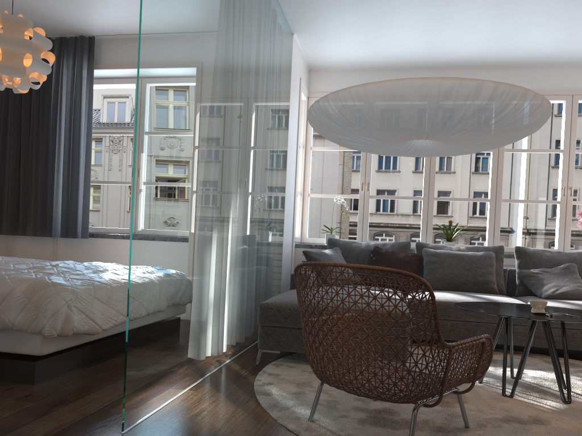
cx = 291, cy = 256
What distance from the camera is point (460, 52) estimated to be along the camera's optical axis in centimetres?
500

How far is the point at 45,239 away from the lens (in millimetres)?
5278

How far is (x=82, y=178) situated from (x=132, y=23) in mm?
1561

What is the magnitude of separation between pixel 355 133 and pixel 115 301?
68.9 inches

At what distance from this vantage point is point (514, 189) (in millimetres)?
53764

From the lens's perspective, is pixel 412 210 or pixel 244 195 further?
pixel 412 210

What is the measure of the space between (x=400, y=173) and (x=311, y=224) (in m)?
12.6

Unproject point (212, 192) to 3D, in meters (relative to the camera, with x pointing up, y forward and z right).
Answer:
(0.36, 2.84, -0.44)

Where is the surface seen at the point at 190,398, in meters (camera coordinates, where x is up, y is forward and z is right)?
(-0.70, 2.48, -0.49)

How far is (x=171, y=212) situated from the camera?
232 centimetres

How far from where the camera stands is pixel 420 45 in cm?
488

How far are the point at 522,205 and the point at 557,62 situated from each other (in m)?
23.3

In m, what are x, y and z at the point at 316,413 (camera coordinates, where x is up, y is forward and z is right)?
(-0.72, 2.30, 0.12)

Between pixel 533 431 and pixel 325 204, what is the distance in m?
61.4

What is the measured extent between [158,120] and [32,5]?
10.8 feet

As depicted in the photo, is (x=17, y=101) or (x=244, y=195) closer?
(x=244, y=195)

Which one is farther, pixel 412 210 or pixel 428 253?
pixel 412 210

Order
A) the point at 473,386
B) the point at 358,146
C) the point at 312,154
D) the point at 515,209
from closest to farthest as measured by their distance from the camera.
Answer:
the point at 473,386
the point at 358,146
the point at 515,209
the point at 312,154

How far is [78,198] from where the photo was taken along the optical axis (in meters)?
5.09

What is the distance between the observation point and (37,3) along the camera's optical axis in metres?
4.39

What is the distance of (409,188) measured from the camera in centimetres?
5954

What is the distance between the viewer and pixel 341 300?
1.92m

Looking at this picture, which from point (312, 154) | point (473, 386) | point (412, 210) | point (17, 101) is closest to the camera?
point (473, 386)
